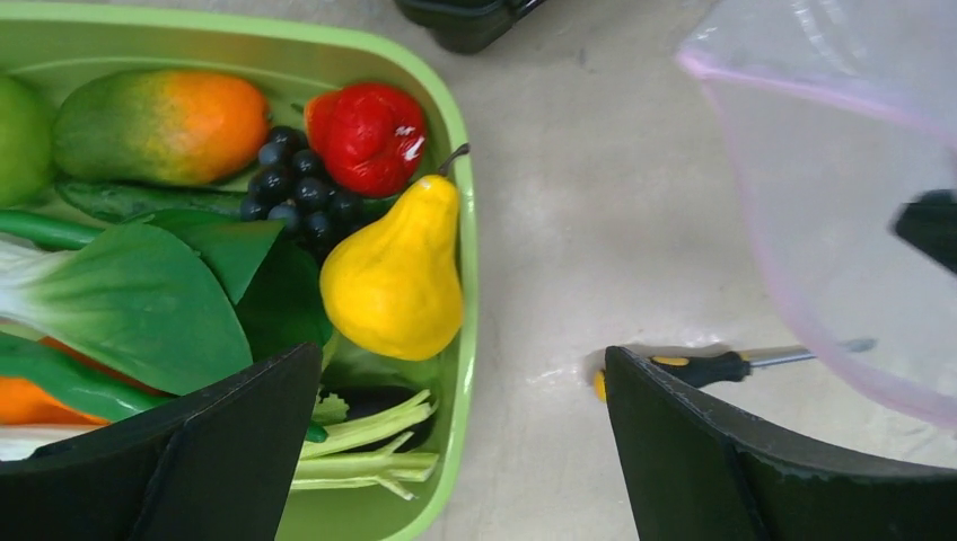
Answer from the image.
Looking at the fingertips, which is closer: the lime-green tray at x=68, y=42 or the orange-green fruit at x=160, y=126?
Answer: The orange-green fruit
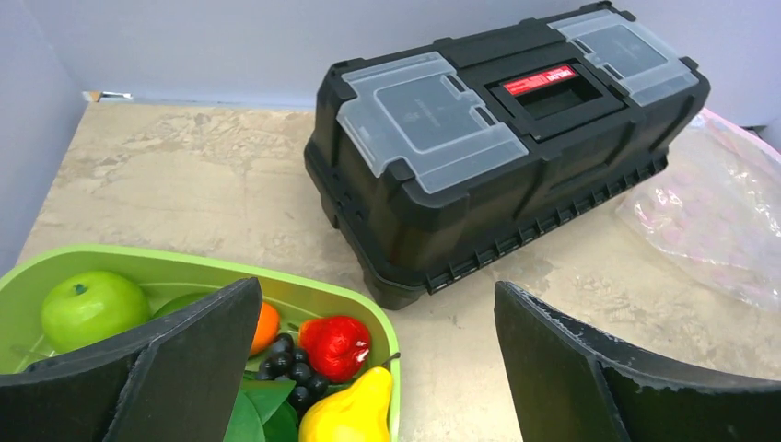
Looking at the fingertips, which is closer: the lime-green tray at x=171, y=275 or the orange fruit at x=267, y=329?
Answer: The orange fruit
